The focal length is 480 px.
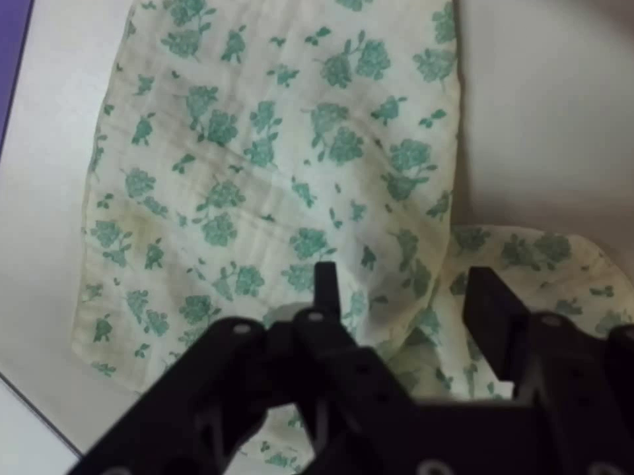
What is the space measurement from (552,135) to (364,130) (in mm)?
78

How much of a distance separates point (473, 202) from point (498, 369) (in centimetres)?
8.7

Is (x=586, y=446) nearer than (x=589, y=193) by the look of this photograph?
Yes

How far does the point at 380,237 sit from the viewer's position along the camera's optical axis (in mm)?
176

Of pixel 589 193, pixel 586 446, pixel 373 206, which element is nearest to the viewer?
pixel 586 446

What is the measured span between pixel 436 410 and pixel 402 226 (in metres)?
0.096

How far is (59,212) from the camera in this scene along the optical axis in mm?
224

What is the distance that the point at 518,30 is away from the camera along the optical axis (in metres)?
0.183

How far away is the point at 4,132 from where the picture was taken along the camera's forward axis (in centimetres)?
21.3

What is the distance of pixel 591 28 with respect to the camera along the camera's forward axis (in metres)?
0.182

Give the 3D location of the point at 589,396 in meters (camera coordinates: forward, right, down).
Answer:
(0.090, 0.050, 0.030)

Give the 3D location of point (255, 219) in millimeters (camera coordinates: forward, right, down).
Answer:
(199, -25, -7)

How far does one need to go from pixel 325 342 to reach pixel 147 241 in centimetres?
13.5

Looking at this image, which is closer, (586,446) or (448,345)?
(586,446)

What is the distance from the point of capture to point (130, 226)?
21.7cm

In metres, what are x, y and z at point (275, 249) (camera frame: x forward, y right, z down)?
(0.201, -0.017, 0.005)

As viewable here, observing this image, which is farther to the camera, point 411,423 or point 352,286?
point 352,286

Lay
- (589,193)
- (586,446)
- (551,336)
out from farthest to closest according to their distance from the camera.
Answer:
(589,193) > (551,336) > (586,446)

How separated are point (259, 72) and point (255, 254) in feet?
0.241

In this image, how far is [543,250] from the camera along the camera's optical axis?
0.204 metres

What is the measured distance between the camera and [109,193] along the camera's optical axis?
0.693 feet

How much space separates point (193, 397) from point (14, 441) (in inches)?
9.75

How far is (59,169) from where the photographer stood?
0.217 m
